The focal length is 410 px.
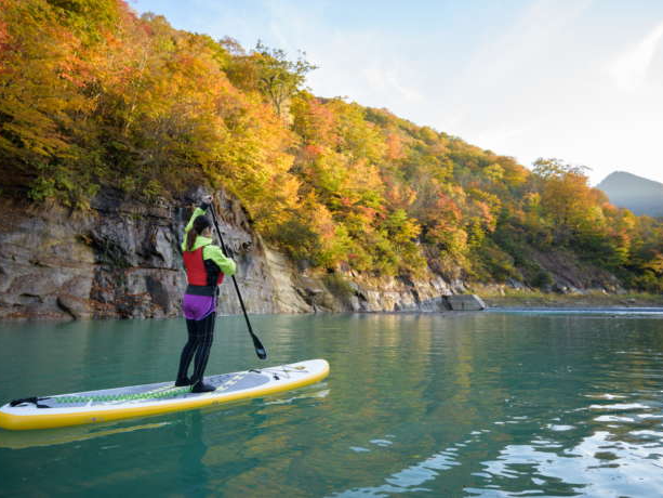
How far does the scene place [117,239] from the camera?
17.7m

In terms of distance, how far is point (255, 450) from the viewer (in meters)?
3.26

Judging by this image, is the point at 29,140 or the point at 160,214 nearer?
the point at 29,140

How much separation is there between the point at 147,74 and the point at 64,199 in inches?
284

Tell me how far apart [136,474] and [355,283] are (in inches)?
1079

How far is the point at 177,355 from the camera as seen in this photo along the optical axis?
783 centimetres

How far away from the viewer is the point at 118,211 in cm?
1832

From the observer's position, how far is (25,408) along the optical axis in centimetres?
376

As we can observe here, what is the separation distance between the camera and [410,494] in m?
2.56

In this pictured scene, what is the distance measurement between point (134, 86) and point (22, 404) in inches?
734

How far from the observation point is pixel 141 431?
3.78m

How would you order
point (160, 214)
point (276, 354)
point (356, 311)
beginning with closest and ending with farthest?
point (276, 354), point (160, 214), point (356, 311)

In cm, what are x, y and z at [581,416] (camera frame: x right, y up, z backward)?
(261, -174, -438)

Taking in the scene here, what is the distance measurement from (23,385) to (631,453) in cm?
654

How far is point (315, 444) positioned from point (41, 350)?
7.09 meters

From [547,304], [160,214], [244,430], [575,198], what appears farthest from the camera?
[575,198]

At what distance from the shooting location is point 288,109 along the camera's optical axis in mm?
36031

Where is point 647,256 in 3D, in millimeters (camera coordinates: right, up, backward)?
(38298, -841, -51016)

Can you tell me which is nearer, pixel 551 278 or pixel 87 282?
pixel 87 282

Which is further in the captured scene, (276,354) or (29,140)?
(29,140)

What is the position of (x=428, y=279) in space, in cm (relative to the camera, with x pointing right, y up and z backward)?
(847, -268, -3634)

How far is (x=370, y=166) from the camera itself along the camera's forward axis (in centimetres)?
3926

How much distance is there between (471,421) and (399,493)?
73.6 inches
